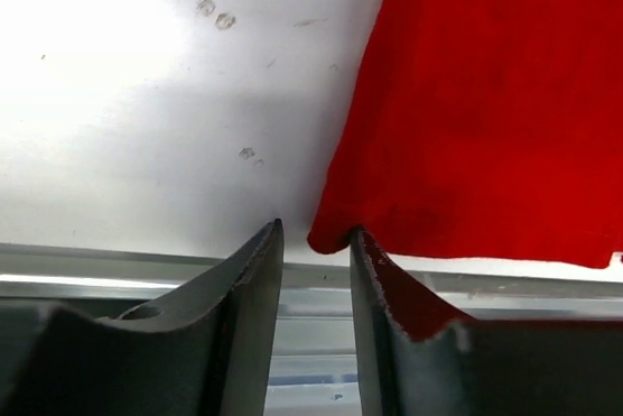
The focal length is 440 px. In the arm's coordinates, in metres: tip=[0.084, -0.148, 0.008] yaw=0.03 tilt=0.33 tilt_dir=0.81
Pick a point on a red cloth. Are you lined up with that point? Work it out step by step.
Red cloth: pixel (520, 127)
Spot straight below the gripper: (315, 231)
Gap right in the image ≈ 0.067 m
Gap up in the image ≈ 0.035 m
Image right, in the arm's axes = (cos(yaw), sin(yaw)) = (cos(0.03), sin(0.03)) = (1.000, 0.030)
Image up, in the arm's axes = (-sin(yaw), cos(yaw)) = (-0.030, 1.000)
Move = gap right × image right + gap up × image up = 0.067 × (1.000, 0.030) + 0.035 × (-0.030, 1.000) = (0.066, 0.037) m
New position = tip + move = (0.084, -0.148) + (0.066, 0.037) = (0.150, -0.111) m
Length of the move = √(0.066² + 0.037²) = 0.076 m
Lined up (within 0.02 m)? 0.076 ≥ 0.02, so no
